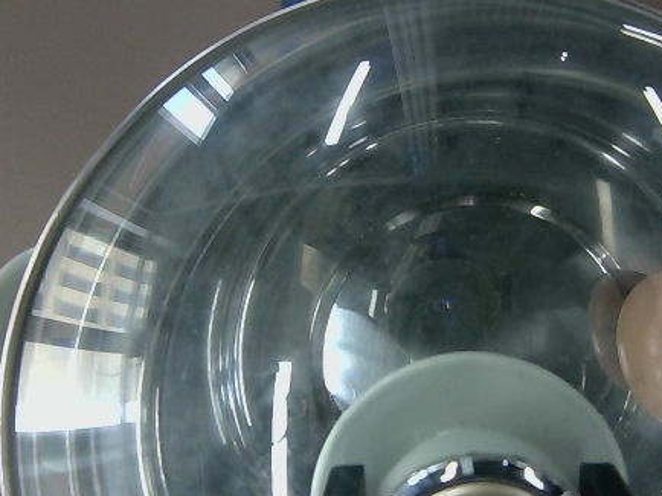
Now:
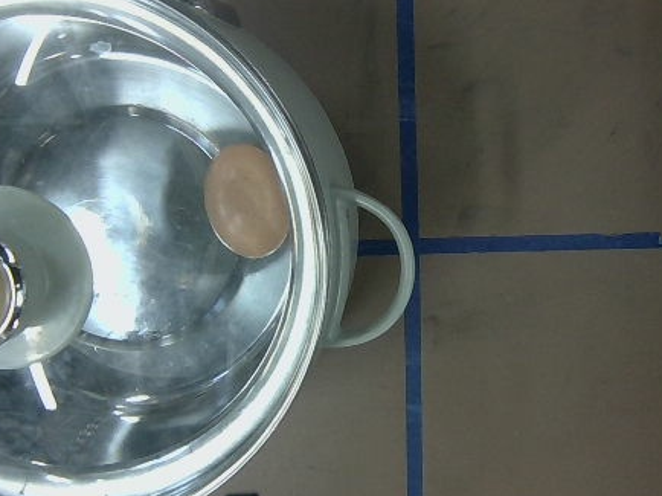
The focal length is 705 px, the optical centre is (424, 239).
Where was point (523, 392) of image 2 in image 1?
out of view
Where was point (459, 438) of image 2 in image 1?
out of view
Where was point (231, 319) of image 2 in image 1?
hidden
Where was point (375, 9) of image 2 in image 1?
out of view
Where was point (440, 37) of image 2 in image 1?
out of view
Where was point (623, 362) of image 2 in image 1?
out of view
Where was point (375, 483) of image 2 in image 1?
out of view
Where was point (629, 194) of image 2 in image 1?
out of view
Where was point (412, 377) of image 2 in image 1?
out of view
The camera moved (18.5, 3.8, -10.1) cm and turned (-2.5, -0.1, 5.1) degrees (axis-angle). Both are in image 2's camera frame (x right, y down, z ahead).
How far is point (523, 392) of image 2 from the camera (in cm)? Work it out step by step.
Match in image 1: out of view, so can't triangulate
Depth by eye: about 44.5 cm
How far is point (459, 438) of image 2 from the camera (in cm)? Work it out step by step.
Match in image 1: out of view, so can't triangulate
Depth by eye: about 44.8 cm
